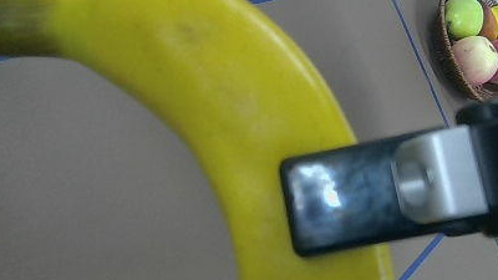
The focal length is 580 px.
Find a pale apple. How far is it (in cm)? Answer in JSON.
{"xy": [477, 56], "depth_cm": 95.2}
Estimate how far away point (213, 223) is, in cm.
55.2
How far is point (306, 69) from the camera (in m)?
0.137
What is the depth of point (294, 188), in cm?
12.6
